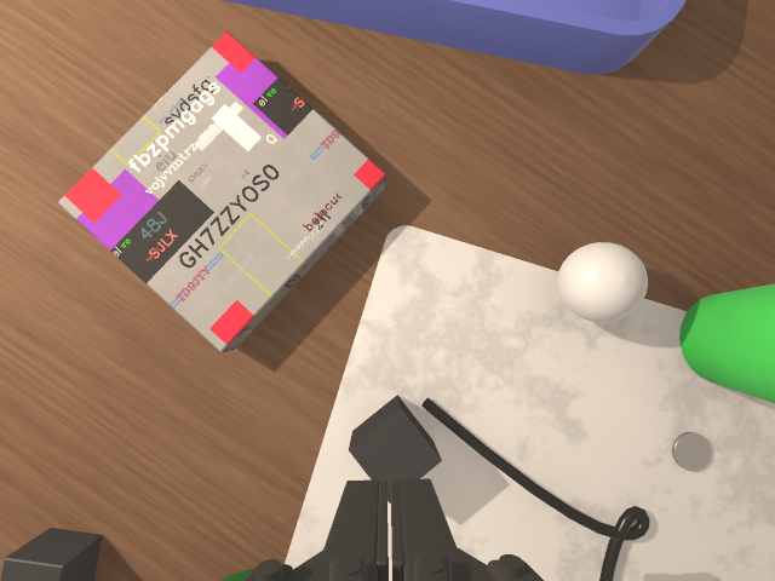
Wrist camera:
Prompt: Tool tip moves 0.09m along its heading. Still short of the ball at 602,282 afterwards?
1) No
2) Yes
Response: 1

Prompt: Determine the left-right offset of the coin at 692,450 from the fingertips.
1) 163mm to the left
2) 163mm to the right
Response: 2

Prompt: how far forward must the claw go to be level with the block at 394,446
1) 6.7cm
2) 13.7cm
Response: 1

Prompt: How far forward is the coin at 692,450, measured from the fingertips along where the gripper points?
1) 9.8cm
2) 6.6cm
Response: 1

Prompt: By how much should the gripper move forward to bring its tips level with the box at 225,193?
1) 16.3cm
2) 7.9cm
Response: 2

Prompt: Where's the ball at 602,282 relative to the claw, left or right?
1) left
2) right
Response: 2

